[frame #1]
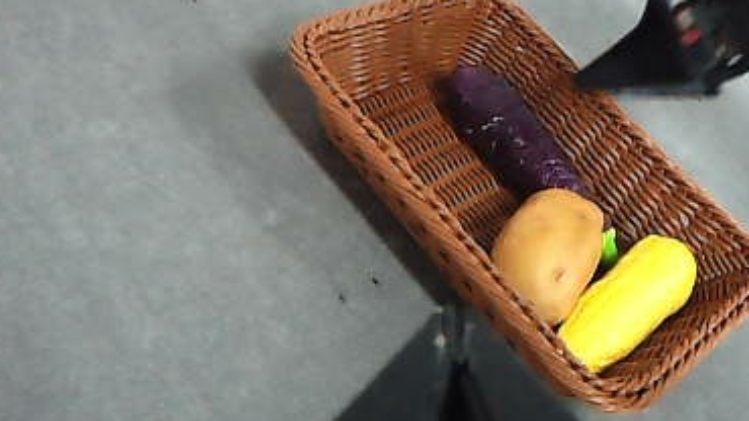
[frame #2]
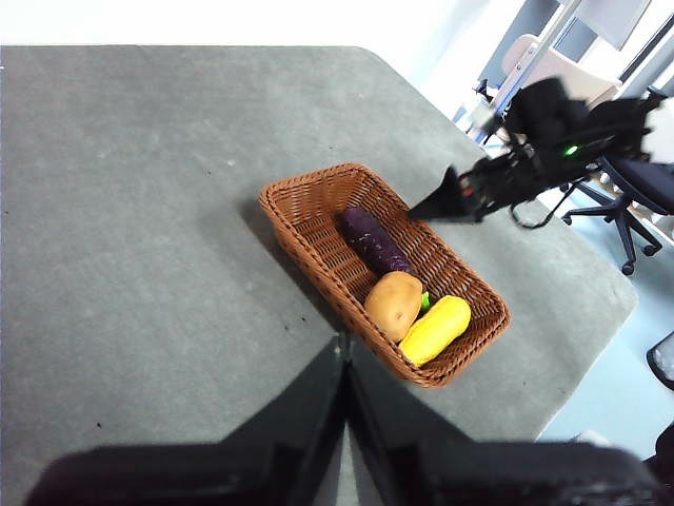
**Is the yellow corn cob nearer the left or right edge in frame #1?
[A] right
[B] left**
A

